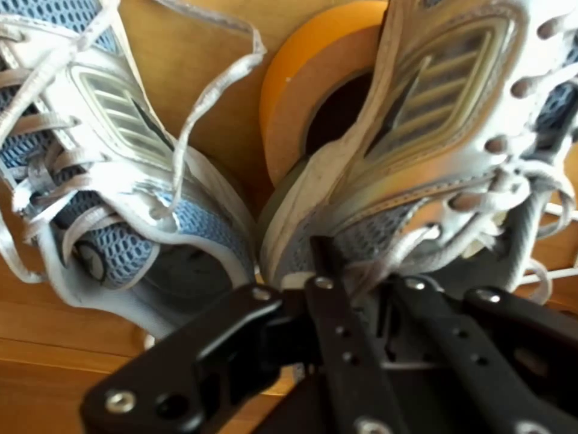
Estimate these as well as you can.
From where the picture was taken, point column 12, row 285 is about 29.7 centimeters away.
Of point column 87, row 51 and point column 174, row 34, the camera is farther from point column 174, row 34.
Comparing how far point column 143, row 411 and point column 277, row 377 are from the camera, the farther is point column 277, row 377.
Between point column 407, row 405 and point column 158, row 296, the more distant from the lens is point column 158, row 296.
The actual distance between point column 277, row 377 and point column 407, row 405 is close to 4.6 centimeters.
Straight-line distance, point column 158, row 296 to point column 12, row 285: 13.7 centimeters.
